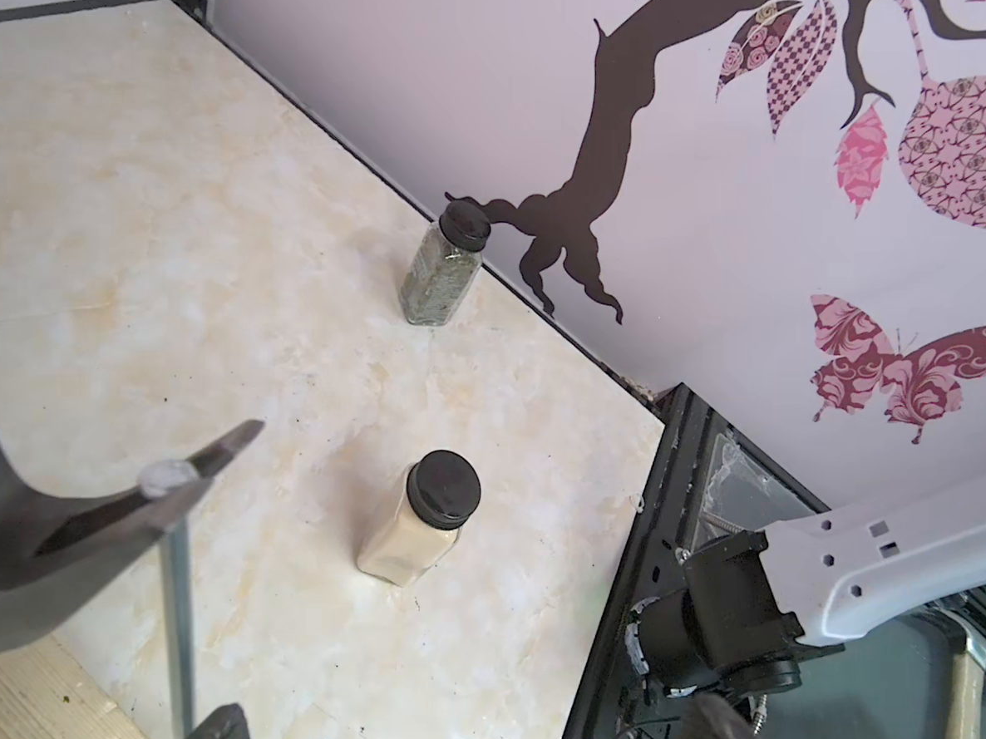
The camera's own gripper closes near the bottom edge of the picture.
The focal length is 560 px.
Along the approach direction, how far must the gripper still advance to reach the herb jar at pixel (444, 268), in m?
around 0.416 metres

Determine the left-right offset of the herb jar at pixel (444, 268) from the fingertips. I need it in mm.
left 14 millimetres

